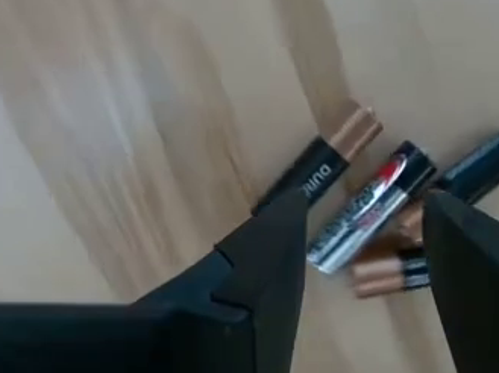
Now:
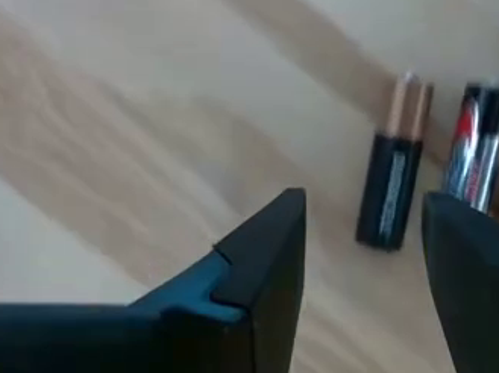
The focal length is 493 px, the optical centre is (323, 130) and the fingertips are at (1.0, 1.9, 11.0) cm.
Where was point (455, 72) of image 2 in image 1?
[401, 127]
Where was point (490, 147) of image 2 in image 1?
[396, 198]
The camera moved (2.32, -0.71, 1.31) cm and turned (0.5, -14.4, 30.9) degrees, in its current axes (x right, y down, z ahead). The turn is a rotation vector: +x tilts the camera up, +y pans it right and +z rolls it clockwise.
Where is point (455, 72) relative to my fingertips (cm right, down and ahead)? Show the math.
In image 1: (401, 127)
Lens distortion: small
Without the rotation = (401, 127) rotated by (-0.5, 14.4, -30.9) degrees = (517, 54)
Shift in x = 517 - 455 = 62 px
Pixels from centre = 517 - 323 = 194 px
Depth = (focal length * move right - pixels from centre * move ahead) / shift = (493 * 2.32 - 194 * 1.31) / 62 = (1143.76 - 254.14) / 62 = 889.62 / 62 = 14.3 cm
Right of the camera = (x - centre x) * depth / focal length = (455 - 323) * 14.3 / 493 = 3.8 cm
Down from the camera = (y - centre y) * depth / focal length = (72 - 130) * 14.3 / 493 = -1.7 cm
Offset = (right, down, depth) - fingertips = (3.8, -1.7, 14.3) - (1.0, 1.9, 11.0) = (2.8, -3.6, 3.3) cm
If I closed now, would that point be between the fingertips? no
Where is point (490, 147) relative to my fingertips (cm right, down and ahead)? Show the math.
In image 1: (396, 198)
Lens distortion: small
Without the rotation = (396, 198) rotated by (-0.5, 14.4, -30.9) degrees = (553, 122)
Shift in x = 553 - 490 = 63 px
Pixels from centre = 553 - 323 = 230 px
Depth = (focal length * move right - pixels from centre * move ahead) / shift = (493 * 2.32 - 230 * 1.31) / 63 = (1143.76 - 301.3) / 63 = 842.46 / 63 = 13.4 cm
Right of the camera = (x - centre x) * depth / focal length = (490 - 323) * 13.4 / 493 = 4.5 cm
Down from the camera = (y - centre y) * depth / focal length = (147 - 130) * 13.4 / 493 = 0.5 cm
Offset = (right, down, depth) - fingertips = (4.5, 0.5, 13.4) - (1.0, 1.9, 11.0) = (3.5, -1.4, 2.4) cm
If I closed now, would that point be between the fingertips? no
